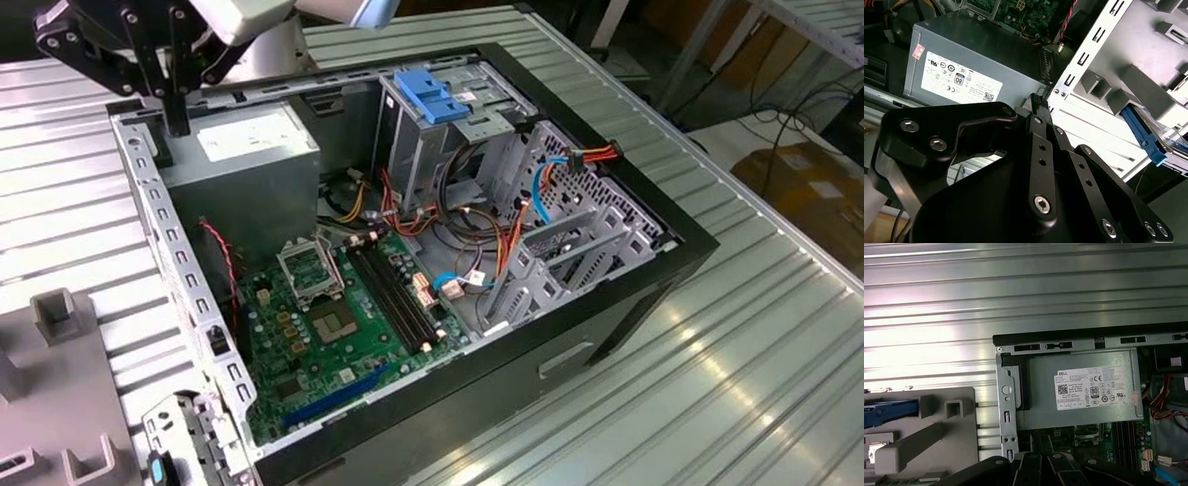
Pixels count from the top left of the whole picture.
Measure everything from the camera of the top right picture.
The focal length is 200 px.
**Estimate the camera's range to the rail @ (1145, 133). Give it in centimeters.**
28.6 cm.

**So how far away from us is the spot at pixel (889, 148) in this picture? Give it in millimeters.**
68 mm.

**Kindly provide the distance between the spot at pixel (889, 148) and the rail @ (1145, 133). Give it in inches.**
12.2 in.

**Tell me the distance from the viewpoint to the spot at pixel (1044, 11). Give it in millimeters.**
289 mm.

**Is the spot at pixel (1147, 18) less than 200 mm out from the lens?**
No.

